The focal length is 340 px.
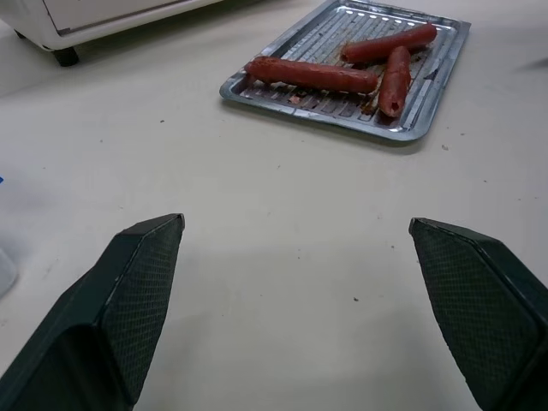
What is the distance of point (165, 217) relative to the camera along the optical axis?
0.093 meters

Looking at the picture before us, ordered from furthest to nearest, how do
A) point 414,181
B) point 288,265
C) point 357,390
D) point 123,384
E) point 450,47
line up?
point 450,47, point 414,181, point 288,265, point 357,390, point 123,384

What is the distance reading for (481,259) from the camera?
70 mm

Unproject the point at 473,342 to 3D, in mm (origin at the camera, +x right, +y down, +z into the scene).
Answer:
(44, 29, 72)

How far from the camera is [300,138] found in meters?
0.193

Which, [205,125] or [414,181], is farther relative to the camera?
[205,125]

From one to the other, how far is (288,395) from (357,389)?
0.020 metres

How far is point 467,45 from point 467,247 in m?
0.284

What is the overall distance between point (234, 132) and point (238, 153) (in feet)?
0.076

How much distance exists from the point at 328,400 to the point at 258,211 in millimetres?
82

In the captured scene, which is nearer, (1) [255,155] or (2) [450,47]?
(1) [255,155]

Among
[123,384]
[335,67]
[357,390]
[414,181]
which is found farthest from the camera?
[335,67]

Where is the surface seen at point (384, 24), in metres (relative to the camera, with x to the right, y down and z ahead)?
(0.108, -0.175, 0.320)

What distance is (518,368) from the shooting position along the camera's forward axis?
0.060m

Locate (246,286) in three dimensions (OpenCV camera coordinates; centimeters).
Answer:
(-0.9, 2.9, 12.4)

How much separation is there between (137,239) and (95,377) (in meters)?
0.027

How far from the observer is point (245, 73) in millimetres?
242

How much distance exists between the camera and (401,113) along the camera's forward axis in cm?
20.3

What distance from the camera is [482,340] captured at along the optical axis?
0.069m

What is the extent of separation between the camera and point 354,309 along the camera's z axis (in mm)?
114

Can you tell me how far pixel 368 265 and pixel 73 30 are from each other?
292 millimetres

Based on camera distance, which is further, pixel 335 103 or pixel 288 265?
pixel 335 103

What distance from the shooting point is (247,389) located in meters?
0.097
